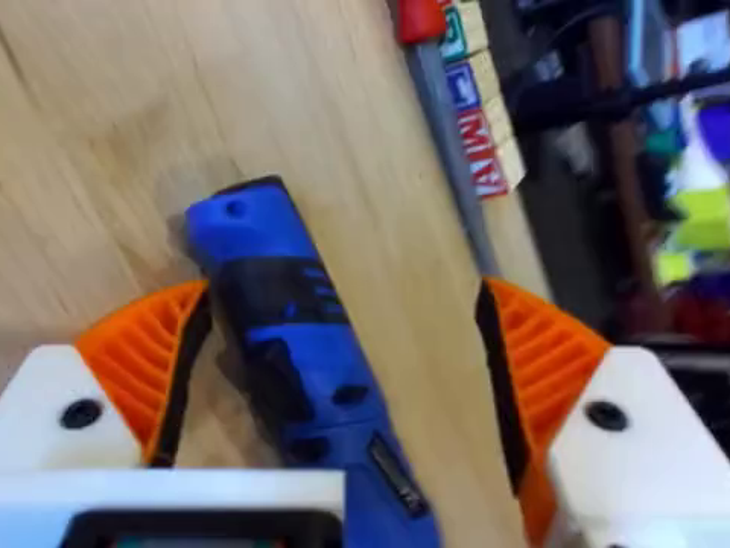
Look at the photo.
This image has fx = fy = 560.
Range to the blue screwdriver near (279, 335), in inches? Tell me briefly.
7.7in from the camera.
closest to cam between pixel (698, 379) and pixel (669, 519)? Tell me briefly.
Closer: pixel (669, 519)
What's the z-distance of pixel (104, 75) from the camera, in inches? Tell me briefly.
Approximately 7.2in.
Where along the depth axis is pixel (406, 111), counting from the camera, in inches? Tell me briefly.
13.0in from the camera.
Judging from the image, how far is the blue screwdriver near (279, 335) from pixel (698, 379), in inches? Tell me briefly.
Close to 99.1in.
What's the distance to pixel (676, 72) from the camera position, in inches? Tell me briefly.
Looks like 58.9in.
